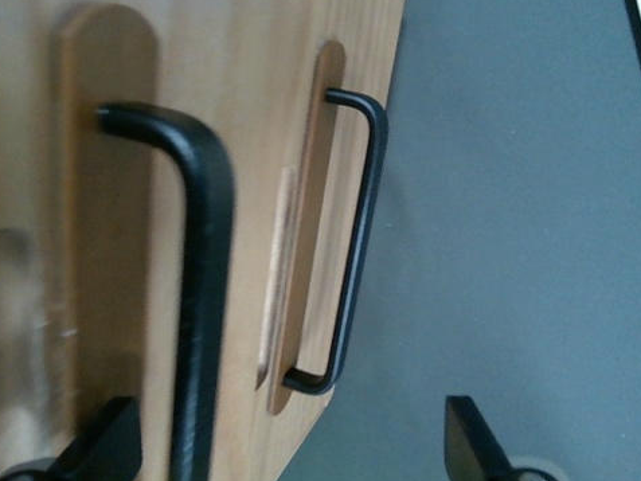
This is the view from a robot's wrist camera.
Operator: For this image, determine the depth of the spot at <399, 208>.
Robot: About 39.5cm
Operator: If I drew a straight line from the spot at <401, 117> to the spot at <247, 120>, how long would it be?
Robot: About 21.0cm
Operator: I'd like the distance from the camera to the spot at <307, 31>.
Robot: About 21.8cm
Operator: From where this photo was taken, how far away is the spot at <243, 461>?
Robot: About 28.2cm
Operator: Q: distance between the spot at <399, 208> and the spot at <243, 461>?
Robot: About 21.0cm
Operator: Between the spot at <210, 78> and the spot at <247, 120>, how much farther out is the latter?
Robot: About 3.0cm
